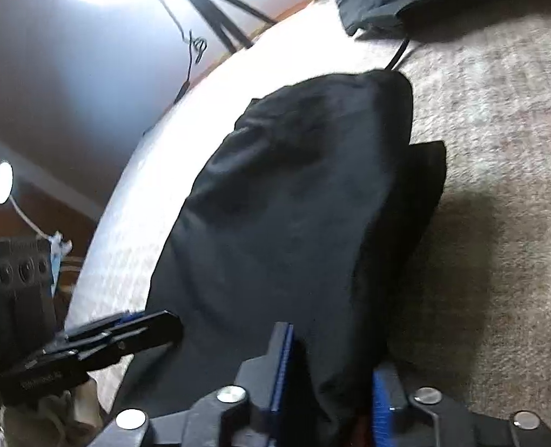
Please report the distance between the lens and the spot at pixel (231, 394). [inches] Tell me briefly.
=> Close to 3.0 inches.
How far into the scene is the spot at pixel (92, 191), counting from the camera (inches)? Answer in a sentence.
=> That's 63.7 inches.
How far from the camera would you say the spot at pixel (246, 384) is (inches)? Tell me briefly.
=> Somewhere near 3.3 inches.
